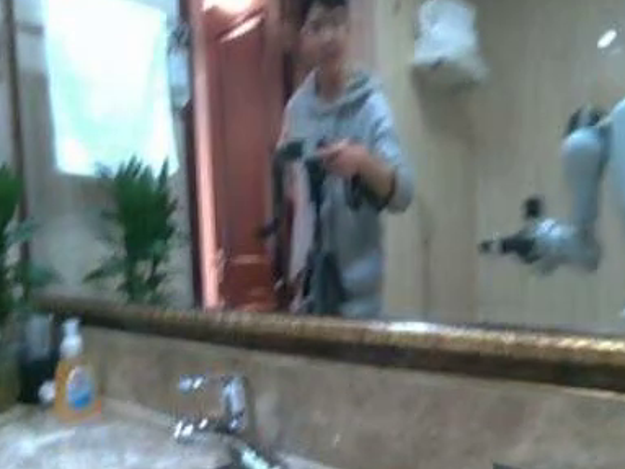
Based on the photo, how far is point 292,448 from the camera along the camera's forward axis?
85.1 cm

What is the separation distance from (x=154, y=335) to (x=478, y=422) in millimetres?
740

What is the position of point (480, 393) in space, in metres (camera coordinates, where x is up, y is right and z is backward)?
(-0.147, 0.207, -0.633)

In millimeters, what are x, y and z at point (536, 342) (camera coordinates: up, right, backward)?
(-91, 251, -576)

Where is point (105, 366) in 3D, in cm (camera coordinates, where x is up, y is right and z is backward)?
(-23.9, -49.5, -127.4)

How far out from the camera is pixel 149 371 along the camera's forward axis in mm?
1141

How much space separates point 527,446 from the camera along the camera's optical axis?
0.59 meters

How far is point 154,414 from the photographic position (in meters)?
1.12

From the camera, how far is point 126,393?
1206 mm

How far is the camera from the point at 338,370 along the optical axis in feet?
2.57

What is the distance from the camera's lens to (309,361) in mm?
828

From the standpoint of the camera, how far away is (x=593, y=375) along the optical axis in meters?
0.54

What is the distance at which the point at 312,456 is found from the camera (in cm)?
82.3
